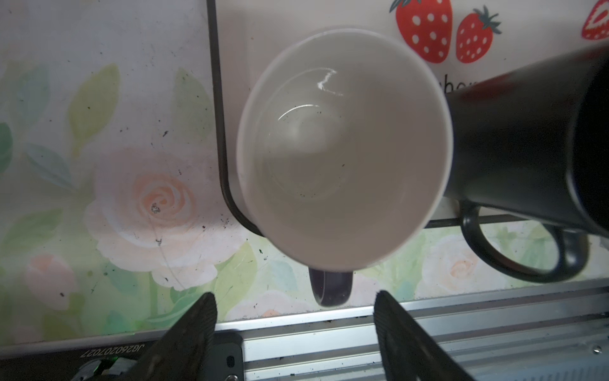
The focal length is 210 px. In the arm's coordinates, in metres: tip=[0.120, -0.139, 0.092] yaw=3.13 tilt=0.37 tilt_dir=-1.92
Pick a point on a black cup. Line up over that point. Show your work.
Black cup: at (531, 118)
Where the gripper would land: (281, 236)
Gap right in the picture ~ 0.104 m
Gap up in the picture ~ 0.077 m
Picture right, in the arm's axes = (cos(yaw), sin(yaw)) = (cos(3.13), sin(3.13)) = (-1.000, 0.012)
Picture up, in the arm's axes = (-sin(yaw), cos(yaw)) = (-0.012, -1.000)
Move = gap right * picture right + gap up * picture up = 0.104 * (-1.000, 0.012) + 0.077 * (-0.012, -1.000) = (-0.105, -0.076) m
Goal = tip + move = (0.120, -0.139) + (-0.105, -0.076) = (0.015, -0.215) m
Distance to move = sqrt((-0.105)**2 + (-0.076)**2) = 0.130 m
Already lined up (within 0.02 m)? 0.130 >= 0.02, so no
